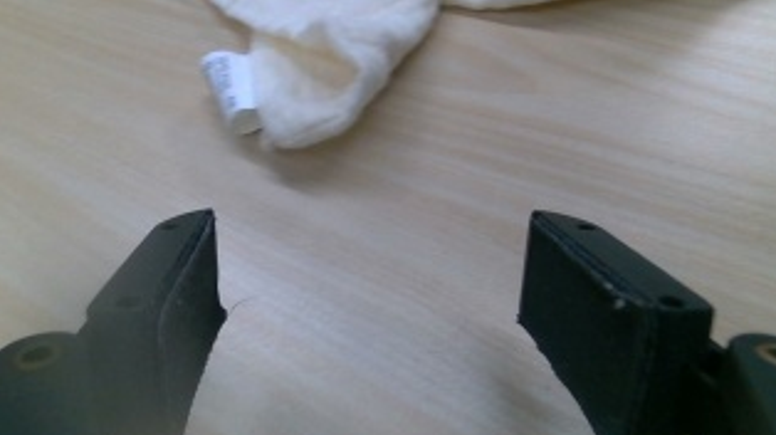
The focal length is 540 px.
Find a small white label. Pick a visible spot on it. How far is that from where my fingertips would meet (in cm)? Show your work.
Where the fingertips would meet: at (365, 245), depth ≈ 11.2 cm
Small white label: at (228, 90), depth ≈ 16.2 cm
Forward = object depth − fingertip depth = 16.2 − 11.2 = 5.0 cm
Right of the fingertips ≈ -3.7 cm
Down from the fingertips ≈ -4.4 cm
Straight-line distance = √(forward² + right² + down²) = √(5.0² + (-3.7)² + (-4.4)²) = 7.6 cm
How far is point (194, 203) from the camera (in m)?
0.160
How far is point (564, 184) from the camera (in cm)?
14.5
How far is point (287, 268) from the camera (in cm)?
14.3
